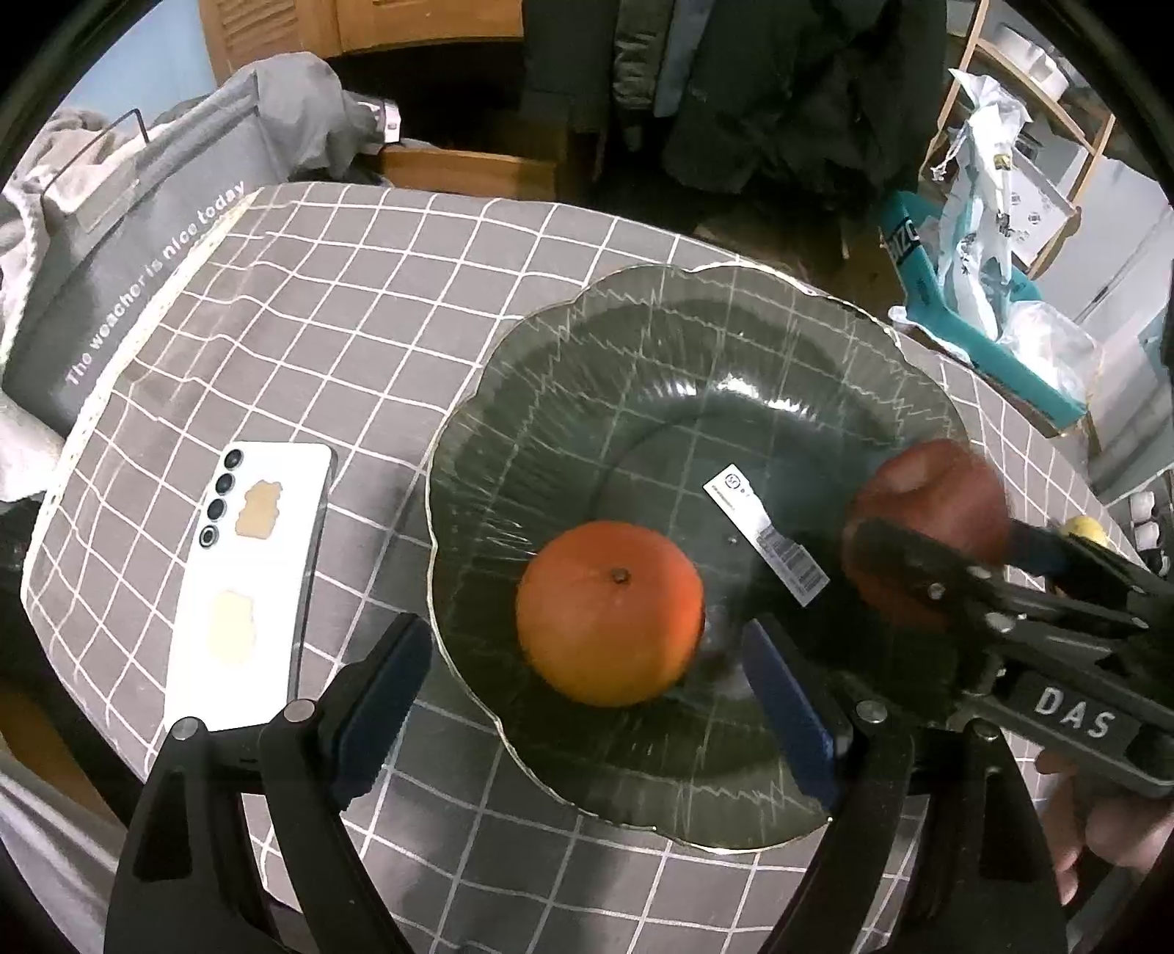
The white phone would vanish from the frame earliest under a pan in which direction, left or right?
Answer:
Right
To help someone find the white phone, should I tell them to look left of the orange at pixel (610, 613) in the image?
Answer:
Yes
